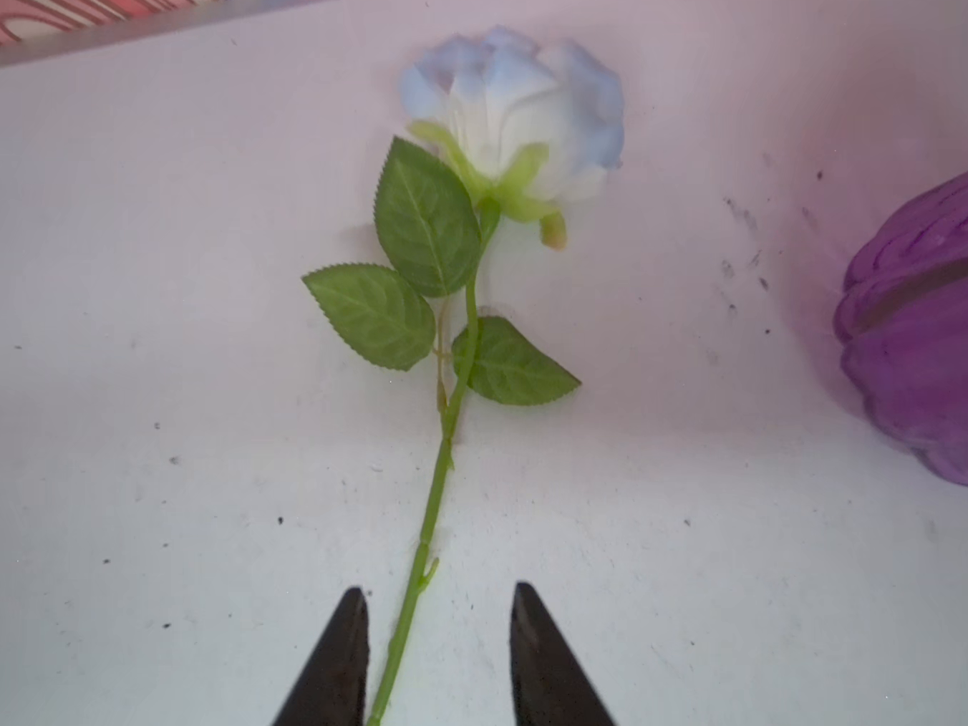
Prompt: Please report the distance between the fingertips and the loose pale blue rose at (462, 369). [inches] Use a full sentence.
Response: The gap from the gripper tips to the loose pale blue rose at (462, 369) is around 4.1 in.

